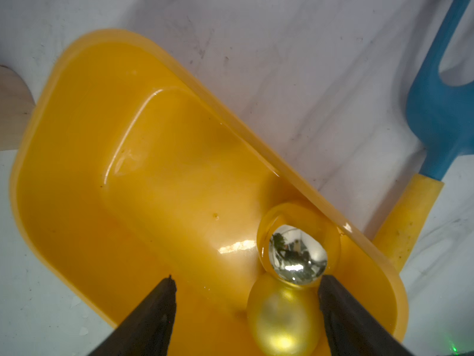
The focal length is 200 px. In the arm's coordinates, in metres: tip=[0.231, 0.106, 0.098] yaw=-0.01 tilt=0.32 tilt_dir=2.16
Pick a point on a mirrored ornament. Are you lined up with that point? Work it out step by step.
Mirrored ornament: at (299, 254)
Going straight down, the gripper lands at: (258, 241)
Error right in the picture: about 0.027 m
Error up in the picture: about -0.002 m
Picture right, in the arm's axes = (cos(yaw), sin(yaw)) = (cos(-0.01), sin(-0.01)) = (1.000, -0.010)
Picture up, in the arm's axes = (-sin(yaw), cos(yaw)) = (0.010, 1.000)
Move = error right * picture right + error up * picture up = 0.027 * (1.000, -0.010) + (-0.002) * (0.010, 1.000) = (0.027, -0.002) m
New position = tip + move = (0.231, 0.106) + (0.027, -0.002) = (0.258, 0.104) m
Length of the move = sqrt(0.027^2 + (-0.002)^2) = 0.027 m
Lined up (within 0.02 m)? 0.027 >= 0.02, so no
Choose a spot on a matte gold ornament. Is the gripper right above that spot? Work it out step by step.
Matte gold ornament: at (282, 318)
Going straight down, the gripper lands at: (258, 241)
Error right in the picture: about 0.018 m
Error up in the picture: about -0.042 m
Picture right, in the arm's axes = (cos(yaw), sin(yaw)) = (cos(-0.01), sin(-0.01)) = (1.000, -0.010)
Picture up, in the arm's axes = (-sin(yaw), cos(yaw)) = (0.010, 1.000)
Move = error right * picture right + error up * picture up = 0.018 * (1.000, -0.010) + (-0.042) * (0.010, 1.000) = (0.018, -0.042) m
New position = tip + move = (0.231, 0.106) + (0.018, -0.042) = (0.249, 0.064) m
Length of the move = sqrt(0.018^2 + (-0.042)^2) = 0.046 m
Lined up (within 0.02 m)? 0.046 >= 0.02, so no
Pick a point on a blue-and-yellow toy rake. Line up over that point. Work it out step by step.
Blue-and-yellow toy rake: at (457, 123)
Going straight down, the gripper lands at: (258, 241)
Error right in the picture: about 0.119 m
Error up in the picture: about 0.074 m
Picture right, in the arm's axes = (cos(yaw), sin(yaw)) = (cos(-0.01), sin(-0.01)) = (1.000, -0.010)
Picture up, in the arm's axes = (-sin(yaw), cos(yaw)) = (0.010, 1.000)
Move = error right * picture right + error up * picture up = 0.119 * (1.000, -0.010) + 0.074 * (0.010, 1.000) = (0.120, 0.073) m
New position = tip + move = (0.231, 0.106) + (0.120, 0.073) = (0.351, 0.179) m
Length of the move = sqrt(0.120^2 + 0.073^2) = 0.140 m
Lined up already (within 0.02 m)? 0.140 >= 0.02, so no
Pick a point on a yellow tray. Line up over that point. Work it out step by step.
Yellow tray: at (119, 184)
Going straight down, the gripper lands at: (258, 241)
Error right in the picture: about -0.140 m
Error up in the picture: about 0.022 m
Picture right, in the arm's axes = (cos(yaw), sin(yaw)) = (cos(-0.01), sin(-0.01)) = (1.000, -0.010)
Picture up, in the arm's axes = (-sin(yaw), cos(yaw)) = (0.010, 1.000)
Move = error right * picture right + error up * picture up = -0.140 * (1.000, -0.010) + 0.022 * (0.010, 1.000) = (-0.140, 0.023) m
New position = tip + move = (0.231, 0.106) + (-0.140, 0.023) = (0.091, 0.129) m
Length of the move = sqrt((-0.140)^2 + 0.023^2) = 0.142 m
Lined up already (within 0.02 m)? 0.142 >= 0.02, so no
